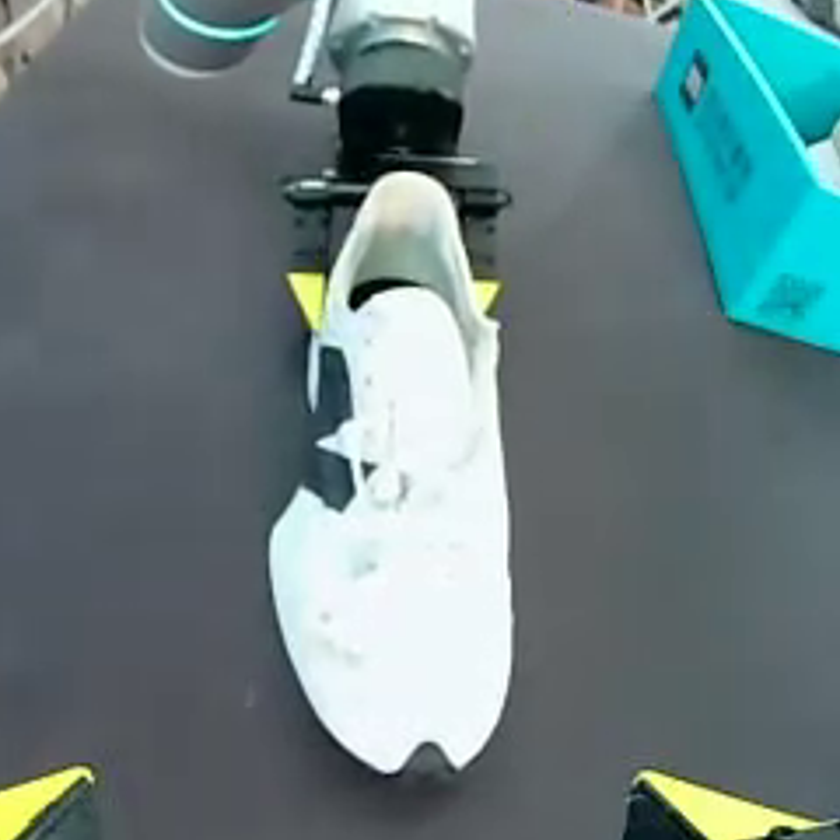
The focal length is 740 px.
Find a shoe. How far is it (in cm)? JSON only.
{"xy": [390, 547], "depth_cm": 30.3}
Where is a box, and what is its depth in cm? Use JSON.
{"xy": [810, 267], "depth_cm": 43.0}
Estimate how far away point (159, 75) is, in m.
0.58
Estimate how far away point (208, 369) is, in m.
0.42
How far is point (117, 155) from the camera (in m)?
0.52
